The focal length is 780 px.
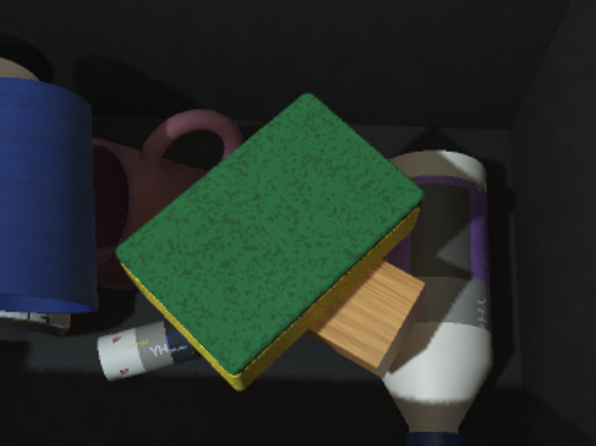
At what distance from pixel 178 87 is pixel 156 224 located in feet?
0.595

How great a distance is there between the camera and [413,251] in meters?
0.412

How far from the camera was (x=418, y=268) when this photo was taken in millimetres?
407

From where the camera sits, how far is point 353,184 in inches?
12.74

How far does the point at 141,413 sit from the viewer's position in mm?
445

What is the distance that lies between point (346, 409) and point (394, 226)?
6.43 inches

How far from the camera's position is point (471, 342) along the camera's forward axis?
0.394m

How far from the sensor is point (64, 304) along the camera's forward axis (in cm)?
33.8

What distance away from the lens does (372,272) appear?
0.343 m

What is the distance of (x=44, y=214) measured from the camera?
294 mm

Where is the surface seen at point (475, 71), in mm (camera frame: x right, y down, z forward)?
(101, -86, 443)

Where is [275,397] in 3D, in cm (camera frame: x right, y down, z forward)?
(-1.2, 10.1, 44.6)

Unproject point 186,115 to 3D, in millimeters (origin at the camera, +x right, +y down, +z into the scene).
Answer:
(-53, -51, 376)

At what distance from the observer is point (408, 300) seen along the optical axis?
13.27 inches
